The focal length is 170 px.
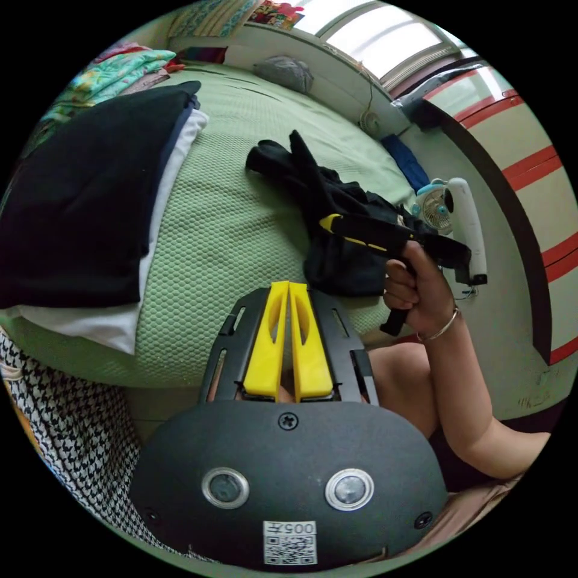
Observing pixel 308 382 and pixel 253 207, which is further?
pixel 253 207

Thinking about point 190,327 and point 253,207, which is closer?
point 190,327

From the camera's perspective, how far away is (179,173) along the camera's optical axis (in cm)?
17.1

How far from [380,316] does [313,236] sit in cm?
21.2

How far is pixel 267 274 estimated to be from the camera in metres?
0.226

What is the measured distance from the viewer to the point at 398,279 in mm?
170

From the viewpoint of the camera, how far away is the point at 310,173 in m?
0.217

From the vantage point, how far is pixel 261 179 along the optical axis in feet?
0.792

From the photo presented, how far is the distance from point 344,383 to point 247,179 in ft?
0.947

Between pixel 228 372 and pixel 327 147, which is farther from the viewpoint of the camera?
pixel 327 147

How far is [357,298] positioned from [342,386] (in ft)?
0.830

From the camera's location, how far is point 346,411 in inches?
1.93

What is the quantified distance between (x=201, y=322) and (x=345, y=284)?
8.71 inches

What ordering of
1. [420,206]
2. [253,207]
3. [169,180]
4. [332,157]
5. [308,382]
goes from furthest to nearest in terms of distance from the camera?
[420,206]
[332,157]
[253,207]
[169,180]
[308,382]

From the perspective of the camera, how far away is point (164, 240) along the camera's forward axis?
6.47 inches

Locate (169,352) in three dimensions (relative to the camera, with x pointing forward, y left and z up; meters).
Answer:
(0.155, 0.137, -0.067)

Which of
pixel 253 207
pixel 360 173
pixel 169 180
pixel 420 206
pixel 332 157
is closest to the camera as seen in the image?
pixel 169 180

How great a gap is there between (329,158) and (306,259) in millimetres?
362

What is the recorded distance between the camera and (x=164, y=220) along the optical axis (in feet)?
0.536

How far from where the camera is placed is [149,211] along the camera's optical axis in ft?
0.438

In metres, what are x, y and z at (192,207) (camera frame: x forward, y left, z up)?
(0.182, 0.127, 0.112)

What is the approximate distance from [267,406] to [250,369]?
0.070ft

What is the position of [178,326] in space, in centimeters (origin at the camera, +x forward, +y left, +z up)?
(16.1, 12.4, -3.6)
